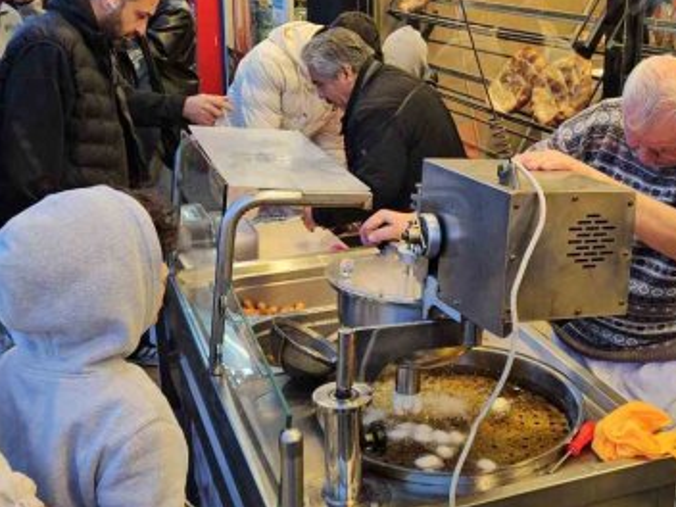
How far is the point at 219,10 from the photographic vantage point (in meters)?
7.17

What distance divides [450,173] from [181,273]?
4.94 ft

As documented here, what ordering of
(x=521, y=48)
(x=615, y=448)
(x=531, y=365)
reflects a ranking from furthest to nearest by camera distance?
(x=521, y=48), (x=531, y=365), (x=615, y=448)

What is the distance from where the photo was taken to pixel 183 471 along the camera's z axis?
157 cm

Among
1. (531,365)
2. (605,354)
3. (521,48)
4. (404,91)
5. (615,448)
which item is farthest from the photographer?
(521,48)

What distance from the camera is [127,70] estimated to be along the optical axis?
3.84 meters

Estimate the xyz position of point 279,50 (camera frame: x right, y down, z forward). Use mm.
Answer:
(-256, -907, 3762)

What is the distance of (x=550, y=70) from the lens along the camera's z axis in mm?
3093

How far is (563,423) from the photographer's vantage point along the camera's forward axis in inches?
64.6

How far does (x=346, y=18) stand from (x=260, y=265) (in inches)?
55.4

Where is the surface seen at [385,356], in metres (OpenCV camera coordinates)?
(0.10, 0.22, 1.82)

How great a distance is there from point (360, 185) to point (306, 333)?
0.35 meters

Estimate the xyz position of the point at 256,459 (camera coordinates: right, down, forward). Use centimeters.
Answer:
(-14, 37, 158)

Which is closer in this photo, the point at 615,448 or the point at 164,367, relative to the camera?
the point at 615,448

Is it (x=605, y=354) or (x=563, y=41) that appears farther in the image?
(x=563, y=41)

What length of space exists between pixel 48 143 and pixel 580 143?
1701 millimetres

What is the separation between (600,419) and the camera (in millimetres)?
1621

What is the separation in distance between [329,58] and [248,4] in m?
4.51

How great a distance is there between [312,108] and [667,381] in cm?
220

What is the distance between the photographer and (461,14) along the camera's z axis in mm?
4010

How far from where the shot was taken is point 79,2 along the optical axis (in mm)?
2921

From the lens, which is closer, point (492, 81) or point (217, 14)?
point (492, 81)

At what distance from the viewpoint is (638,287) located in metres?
2.05
